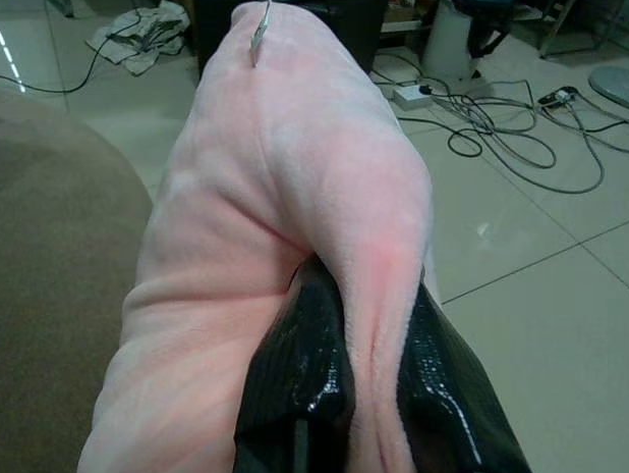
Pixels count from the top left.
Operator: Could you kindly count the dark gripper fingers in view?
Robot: There are two dark gripper fingers.
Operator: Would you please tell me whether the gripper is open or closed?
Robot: The gripper is partly closed, with the fabric between its fingers.
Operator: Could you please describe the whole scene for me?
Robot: A large piece of soft pink fabric is bunched up in front of the camera, with two dark, shiny gripper fingers at the bottom of the view. Behind it is a pale tiled floor with tangled cables on the right and a crumpled whitish cloth at the upper left. A rounded brownish surface is at the left edge.
Operator: How far do you reckon point (244, 389) is from point (501, 141) (inches)? Reply in plain English.
Robot: The distance from point (244, 389) to point (501, 141) is 58.3 inches.
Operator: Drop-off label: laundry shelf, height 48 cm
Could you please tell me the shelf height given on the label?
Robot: 48 cm
Operator: Is point (394, 206) farther from the camera than the pink cloth seen at (293, 212)? (Y/N)
Robot: N
Operator: As seen in the photo, which lies farther from the camera: point (501, 141) or point (312, 145)? Reply in plain English.
Robot: As for point (501, 141) and point (312, 145), the farther away is point (501, 141).
